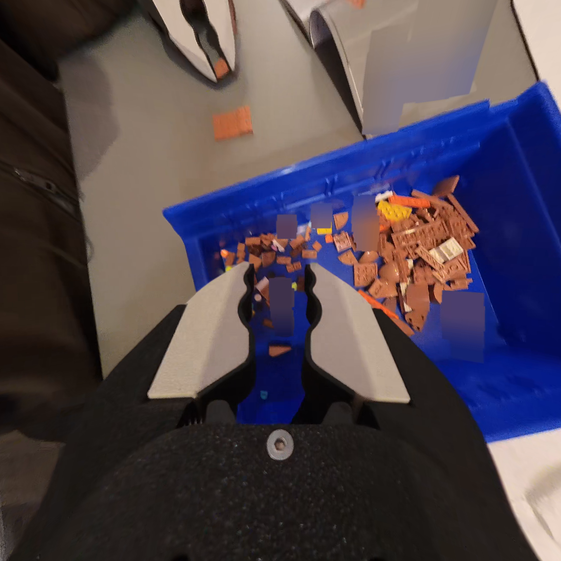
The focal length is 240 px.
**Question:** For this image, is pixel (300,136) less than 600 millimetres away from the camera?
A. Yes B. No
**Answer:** A. Yes

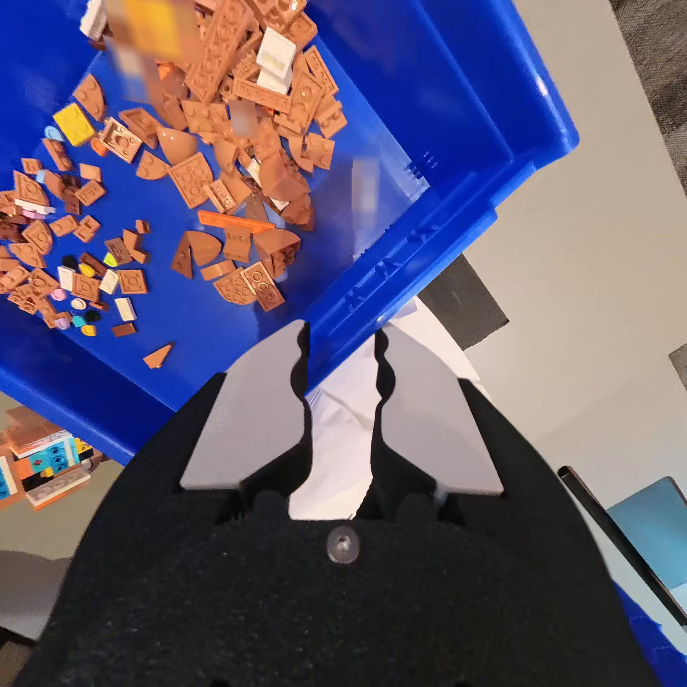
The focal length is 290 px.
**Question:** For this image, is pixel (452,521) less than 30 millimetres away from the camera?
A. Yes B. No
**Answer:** B. No

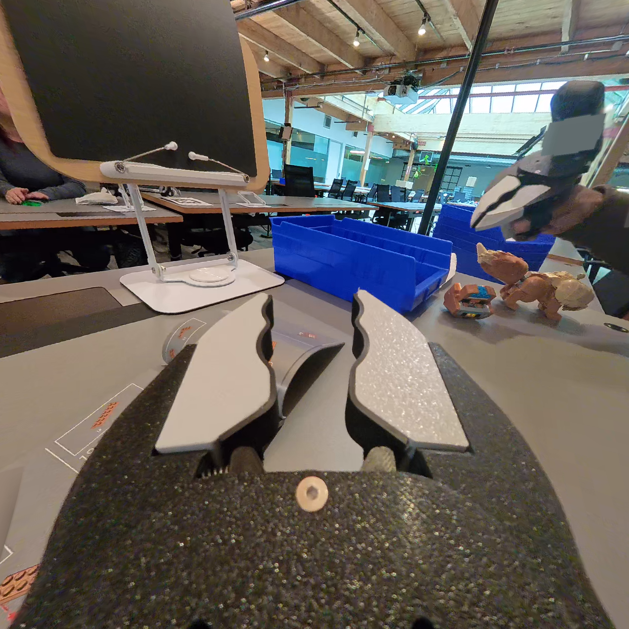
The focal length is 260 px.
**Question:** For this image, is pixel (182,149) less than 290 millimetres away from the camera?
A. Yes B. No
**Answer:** B. No

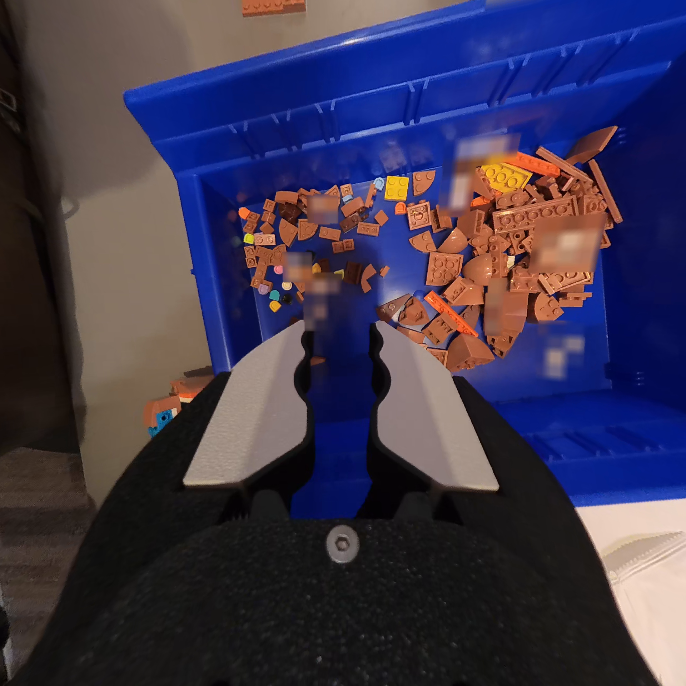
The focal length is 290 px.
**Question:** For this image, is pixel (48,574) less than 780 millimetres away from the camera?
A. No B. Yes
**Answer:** A. No

